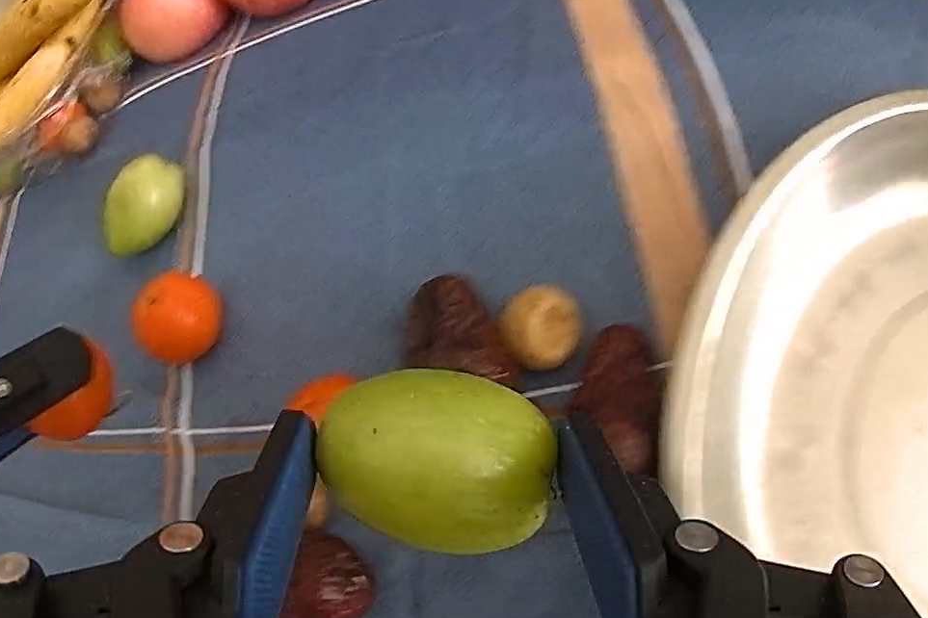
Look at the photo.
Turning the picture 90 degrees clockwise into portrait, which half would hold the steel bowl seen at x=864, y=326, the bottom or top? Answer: bottom
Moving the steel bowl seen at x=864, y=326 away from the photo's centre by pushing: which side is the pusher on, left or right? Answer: left
